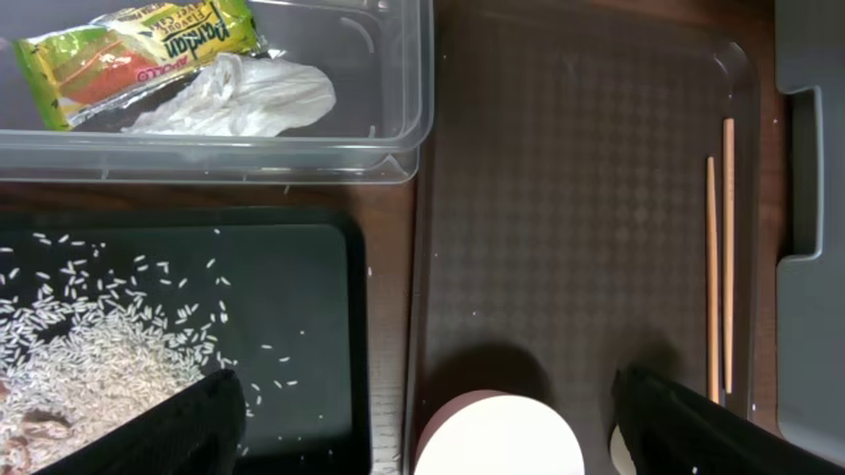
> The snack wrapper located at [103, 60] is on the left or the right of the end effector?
left
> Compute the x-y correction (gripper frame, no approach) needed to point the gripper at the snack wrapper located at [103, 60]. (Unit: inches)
7.7 to the left, 2.2 up
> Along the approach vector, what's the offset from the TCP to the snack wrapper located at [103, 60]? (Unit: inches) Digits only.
8.1
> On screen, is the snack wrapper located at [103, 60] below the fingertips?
no
